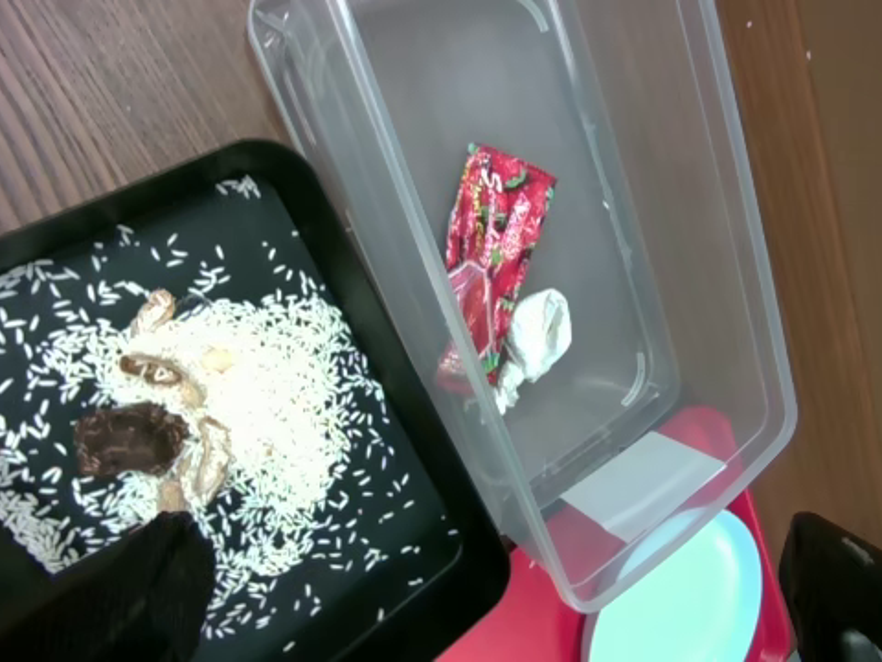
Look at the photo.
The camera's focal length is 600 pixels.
the red wrapper located at x=495, y=232 along-axis offset from the gripper tips = 250mm.
